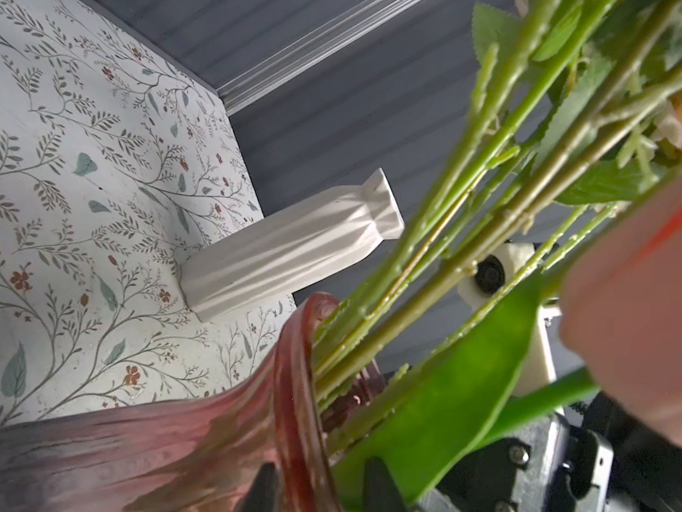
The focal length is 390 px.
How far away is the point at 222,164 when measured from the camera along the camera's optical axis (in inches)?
24.67

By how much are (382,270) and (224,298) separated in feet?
1.107

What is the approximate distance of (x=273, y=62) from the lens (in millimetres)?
749

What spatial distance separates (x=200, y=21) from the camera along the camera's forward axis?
58.9 cm

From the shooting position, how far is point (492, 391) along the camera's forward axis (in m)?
0.081

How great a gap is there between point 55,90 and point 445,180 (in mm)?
398

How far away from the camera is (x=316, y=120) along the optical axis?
2.494ft

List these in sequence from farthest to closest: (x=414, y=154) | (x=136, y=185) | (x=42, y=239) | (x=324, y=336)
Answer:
(x=414, y=154)
(x=136, y=185)
(x=42, y=239)
(x=324, y=336)

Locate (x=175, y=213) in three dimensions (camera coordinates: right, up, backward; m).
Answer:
(-0.199, 0.047, -0.455)

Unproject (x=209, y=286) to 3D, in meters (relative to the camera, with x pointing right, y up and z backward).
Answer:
(-0.141, -0.031, -0.406)

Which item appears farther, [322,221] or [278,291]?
[278,291]

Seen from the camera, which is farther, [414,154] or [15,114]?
[414,154]

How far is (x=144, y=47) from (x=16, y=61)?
241 millimetres

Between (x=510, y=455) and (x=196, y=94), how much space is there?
0.641 m

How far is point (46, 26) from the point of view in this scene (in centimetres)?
35.9

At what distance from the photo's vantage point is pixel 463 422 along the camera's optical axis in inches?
3.31

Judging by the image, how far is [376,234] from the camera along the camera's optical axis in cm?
38.8
